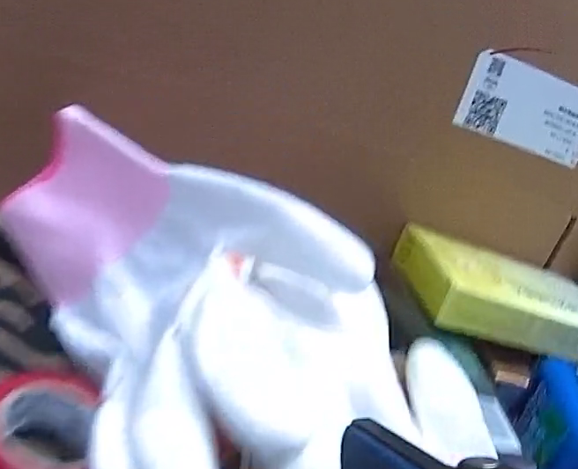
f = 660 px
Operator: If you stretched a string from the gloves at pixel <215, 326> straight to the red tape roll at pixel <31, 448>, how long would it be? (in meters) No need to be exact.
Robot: Roughly 0.07 m.
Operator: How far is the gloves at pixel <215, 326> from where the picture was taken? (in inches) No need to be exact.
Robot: Roughly 8 in.
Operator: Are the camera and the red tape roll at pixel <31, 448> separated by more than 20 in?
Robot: No.
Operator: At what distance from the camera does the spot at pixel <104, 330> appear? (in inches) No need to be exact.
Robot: Roughly 9 in.
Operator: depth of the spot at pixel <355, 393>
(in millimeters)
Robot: Roughly 209 mm.
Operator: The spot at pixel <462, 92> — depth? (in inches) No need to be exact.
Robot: Roughly 12 in.
